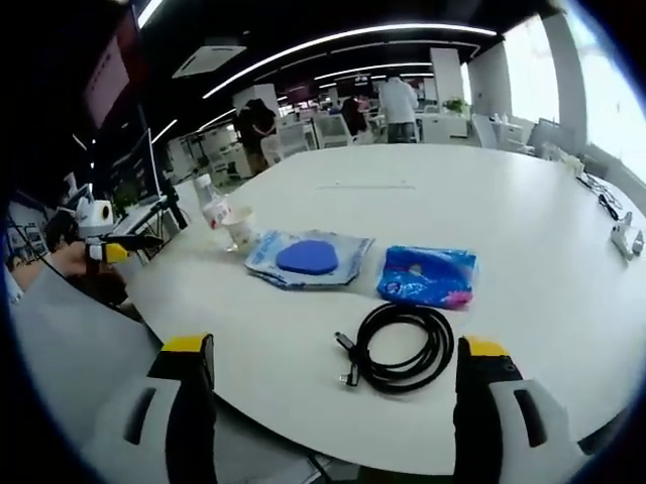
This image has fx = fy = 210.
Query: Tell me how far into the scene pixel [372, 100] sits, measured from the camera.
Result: 276.3 centimetres
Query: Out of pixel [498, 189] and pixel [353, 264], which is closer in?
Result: pixel [353, 264]
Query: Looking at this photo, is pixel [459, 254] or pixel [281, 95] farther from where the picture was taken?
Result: pixel [281, 95]
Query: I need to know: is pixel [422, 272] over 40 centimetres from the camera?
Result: no
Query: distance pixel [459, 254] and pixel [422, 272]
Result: 5.9 centimetres
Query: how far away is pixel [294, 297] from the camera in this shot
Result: 29.8 centimetres
